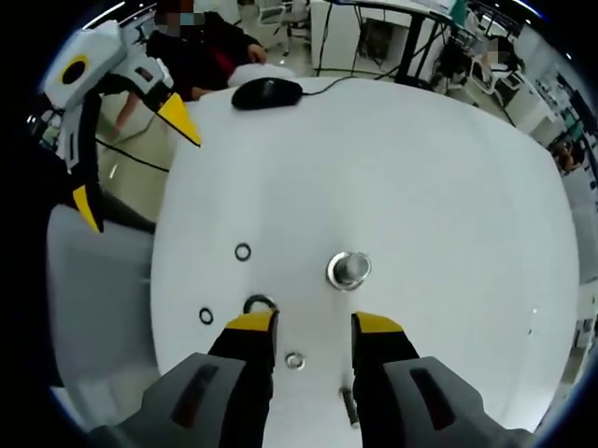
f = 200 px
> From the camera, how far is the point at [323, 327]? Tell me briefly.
Around 0.171 m.
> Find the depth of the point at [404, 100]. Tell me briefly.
0.254 m or so.
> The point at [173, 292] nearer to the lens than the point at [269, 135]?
Yes.
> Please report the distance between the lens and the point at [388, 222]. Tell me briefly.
Maybe 0.198 m.
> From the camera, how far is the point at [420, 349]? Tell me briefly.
0.155 m, roughly.
